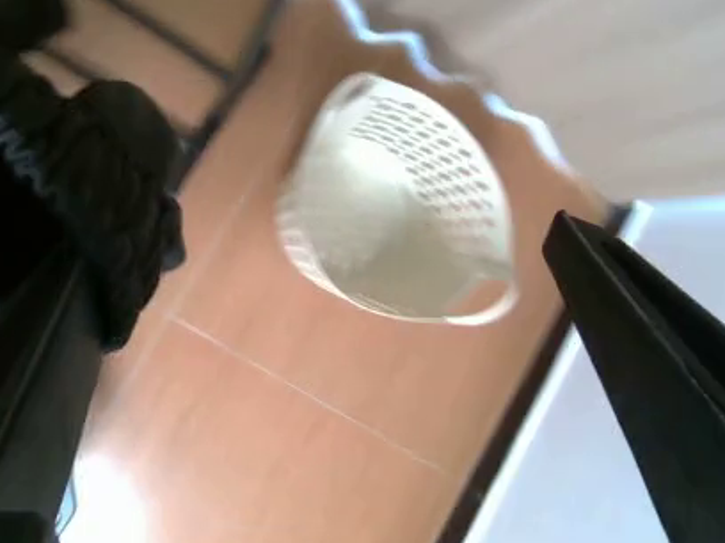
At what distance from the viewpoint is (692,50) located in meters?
0.978

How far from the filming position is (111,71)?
1134 millimetres

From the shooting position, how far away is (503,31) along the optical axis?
1.164 m

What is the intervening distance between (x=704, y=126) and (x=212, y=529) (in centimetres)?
127.2

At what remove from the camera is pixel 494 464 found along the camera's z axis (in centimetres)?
142.4

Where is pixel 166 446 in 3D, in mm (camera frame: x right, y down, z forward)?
(-416, 373, 1190)

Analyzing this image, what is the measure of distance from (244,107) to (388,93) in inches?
14.98

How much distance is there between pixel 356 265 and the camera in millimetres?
1312

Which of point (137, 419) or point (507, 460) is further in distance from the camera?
point (507, 460)

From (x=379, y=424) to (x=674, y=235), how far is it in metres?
0.795

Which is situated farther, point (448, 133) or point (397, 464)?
point (397, 464)

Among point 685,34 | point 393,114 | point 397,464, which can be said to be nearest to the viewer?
point 685,34

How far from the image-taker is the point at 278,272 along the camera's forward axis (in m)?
1.280

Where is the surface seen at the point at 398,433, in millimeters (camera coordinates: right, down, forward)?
(85, 387, 1396)

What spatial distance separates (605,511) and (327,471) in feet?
1.856

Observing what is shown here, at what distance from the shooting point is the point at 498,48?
1.220m

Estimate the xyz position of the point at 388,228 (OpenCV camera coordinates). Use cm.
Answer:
(5.8, -10.1, 135.1)

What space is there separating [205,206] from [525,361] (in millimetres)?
890

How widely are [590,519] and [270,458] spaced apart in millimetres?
650

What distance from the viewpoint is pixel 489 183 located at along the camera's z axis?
1.116m

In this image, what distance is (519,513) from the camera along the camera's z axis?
1.296 metres

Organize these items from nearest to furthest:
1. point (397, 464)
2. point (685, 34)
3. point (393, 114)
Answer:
1. point (685, 34)
2. point (393, 114)
3. point (397, 464)

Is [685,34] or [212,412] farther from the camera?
[212,412]
